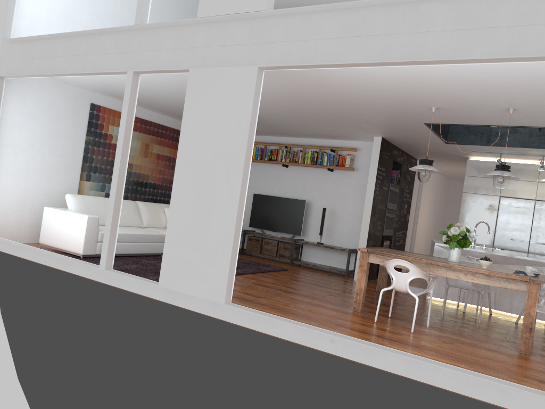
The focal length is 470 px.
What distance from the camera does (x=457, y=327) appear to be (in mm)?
5403

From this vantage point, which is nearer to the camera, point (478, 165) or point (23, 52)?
point (23, 52)

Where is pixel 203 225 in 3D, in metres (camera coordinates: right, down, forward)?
(-0.63, 0.19, 4.29)

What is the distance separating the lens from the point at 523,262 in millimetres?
6545

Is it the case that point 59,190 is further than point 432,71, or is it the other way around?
point 59,190

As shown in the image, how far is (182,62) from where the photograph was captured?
15.4 ft

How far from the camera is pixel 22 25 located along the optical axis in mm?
6645

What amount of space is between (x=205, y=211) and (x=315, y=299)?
226 cm

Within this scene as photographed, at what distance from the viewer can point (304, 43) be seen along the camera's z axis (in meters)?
4.01

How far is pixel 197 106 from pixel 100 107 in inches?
163

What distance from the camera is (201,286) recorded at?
4.25m

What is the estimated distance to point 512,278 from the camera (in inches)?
184

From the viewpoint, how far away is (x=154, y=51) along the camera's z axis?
16.2 ft

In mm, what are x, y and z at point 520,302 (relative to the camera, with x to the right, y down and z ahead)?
(3439, 1356, 6552)

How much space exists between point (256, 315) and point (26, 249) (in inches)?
134

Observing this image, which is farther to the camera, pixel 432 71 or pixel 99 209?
pixel 99 209

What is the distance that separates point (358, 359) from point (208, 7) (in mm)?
3398

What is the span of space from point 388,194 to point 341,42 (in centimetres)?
530

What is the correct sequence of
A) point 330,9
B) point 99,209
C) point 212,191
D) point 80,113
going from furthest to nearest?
point 80,113
point 99,209
point 212,191
point 330,9

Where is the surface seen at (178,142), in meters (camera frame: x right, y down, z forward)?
(-1.91, -1.25, 9.56)

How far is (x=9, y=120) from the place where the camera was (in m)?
6.65

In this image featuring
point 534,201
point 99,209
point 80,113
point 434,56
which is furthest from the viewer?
point 534,201

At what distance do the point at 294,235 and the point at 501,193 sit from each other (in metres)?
3.86
